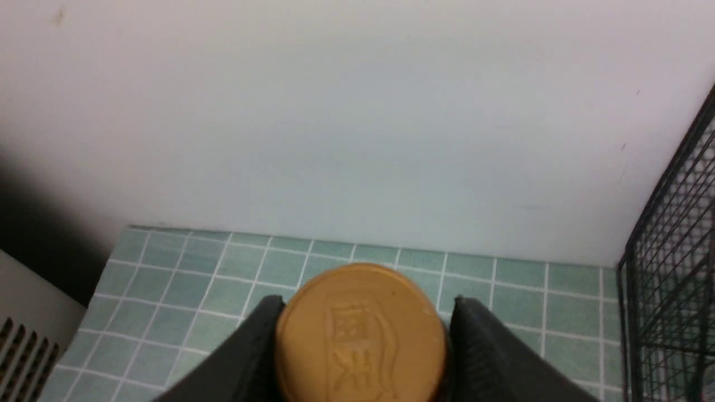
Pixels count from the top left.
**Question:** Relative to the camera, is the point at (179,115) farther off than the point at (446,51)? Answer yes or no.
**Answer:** yes

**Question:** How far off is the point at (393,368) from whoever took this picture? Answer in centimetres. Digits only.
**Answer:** 8.5

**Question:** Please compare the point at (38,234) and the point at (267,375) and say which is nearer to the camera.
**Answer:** point at (267,375)

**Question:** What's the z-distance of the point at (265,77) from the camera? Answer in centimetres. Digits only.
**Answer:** 35.6

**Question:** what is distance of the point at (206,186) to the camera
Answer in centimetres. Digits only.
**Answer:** 50.0

